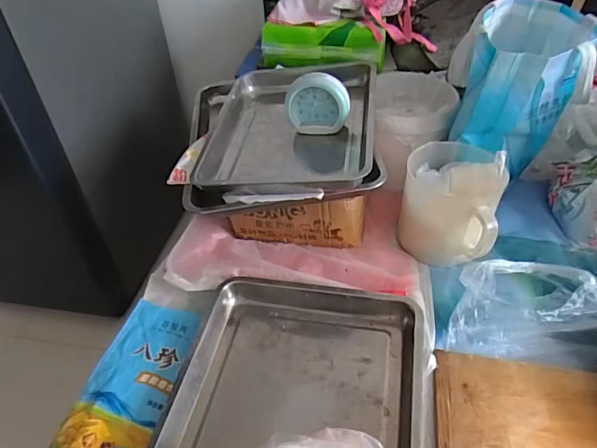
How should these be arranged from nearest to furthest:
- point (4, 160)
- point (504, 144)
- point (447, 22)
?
point (504, 144) → point (447, 22) → point (4, 160)

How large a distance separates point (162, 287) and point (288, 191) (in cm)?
29.9

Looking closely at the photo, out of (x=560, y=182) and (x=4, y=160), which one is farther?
(x=4, y=160)

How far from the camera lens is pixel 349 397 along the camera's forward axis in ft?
2.118

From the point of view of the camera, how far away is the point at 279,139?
85.8 centimetres

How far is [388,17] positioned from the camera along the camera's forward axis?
3.377ft

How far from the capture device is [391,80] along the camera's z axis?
1.004 metres

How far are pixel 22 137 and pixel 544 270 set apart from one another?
0.955 metres

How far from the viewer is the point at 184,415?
0.632m

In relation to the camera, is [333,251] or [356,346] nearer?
[356,346]

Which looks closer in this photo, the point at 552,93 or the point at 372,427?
the point at 372,427

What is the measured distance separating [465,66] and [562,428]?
0.572 m

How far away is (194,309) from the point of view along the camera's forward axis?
797 millimetres

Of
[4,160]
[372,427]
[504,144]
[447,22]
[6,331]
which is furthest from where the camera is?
[4,160]

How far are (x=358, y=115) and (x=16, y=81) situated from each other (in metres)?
0.622

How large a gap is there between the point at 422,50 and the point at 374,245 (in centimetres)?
47.1

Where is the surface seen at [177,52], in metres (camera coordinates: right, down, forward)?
(-0.356, -0.504, 1.333)

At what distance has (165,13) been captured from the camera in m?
1.267

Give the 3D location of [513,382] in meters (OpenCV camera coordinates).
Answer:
(0.304, 0.224, 0.642)

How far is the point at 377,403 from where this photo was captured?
0.635 m

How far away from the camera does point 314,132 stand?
2.793 feet

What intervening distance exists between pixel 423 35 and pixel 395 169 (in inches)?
13.80

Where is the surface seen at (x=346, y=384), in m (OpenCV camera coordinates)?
(0.070, 0.233, 0.662)
